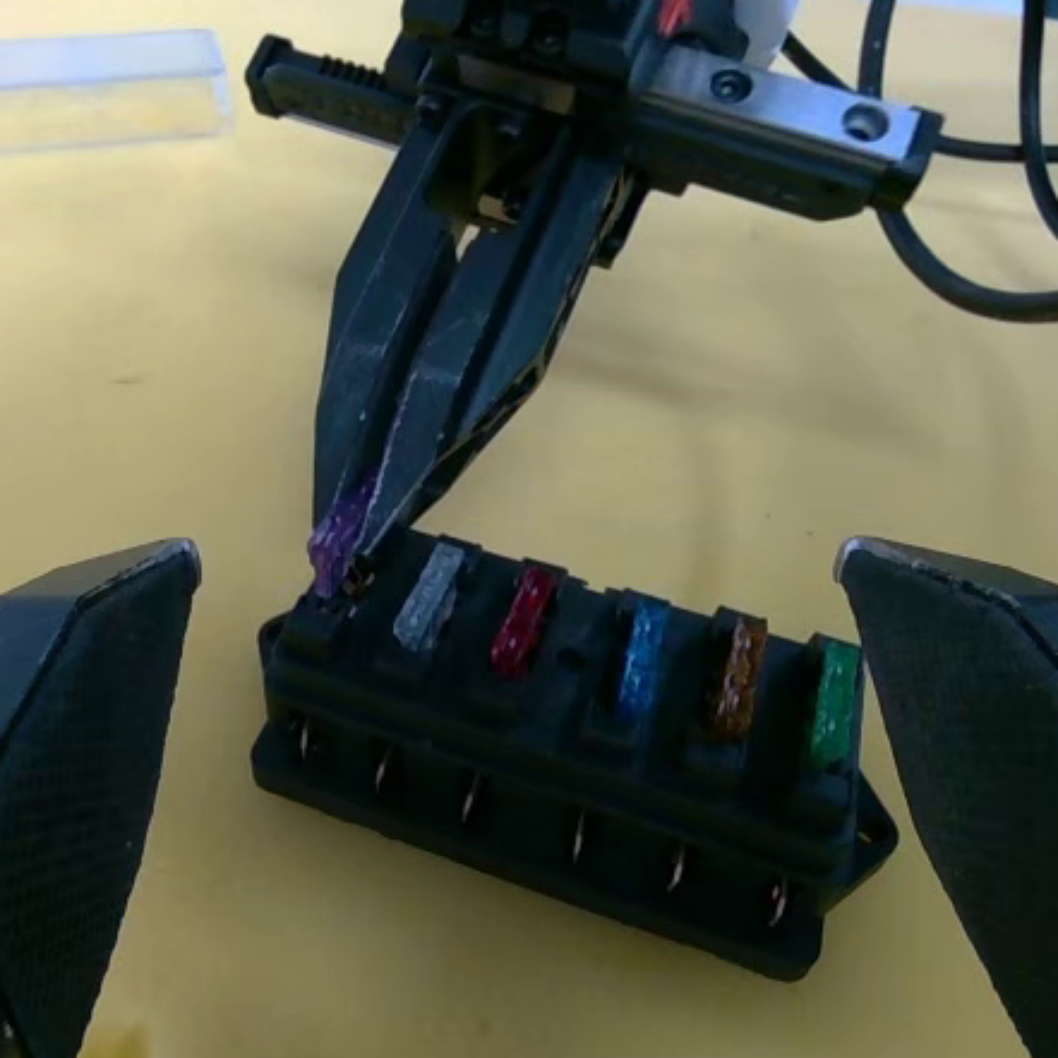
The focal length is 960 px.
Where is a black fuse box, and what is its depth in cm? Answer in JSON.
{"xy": [497, 740], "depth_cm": 14.3}
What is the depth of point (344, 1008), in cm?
14.4
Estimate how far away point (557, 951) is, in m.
0.15
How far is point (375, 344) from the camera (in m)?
0.15
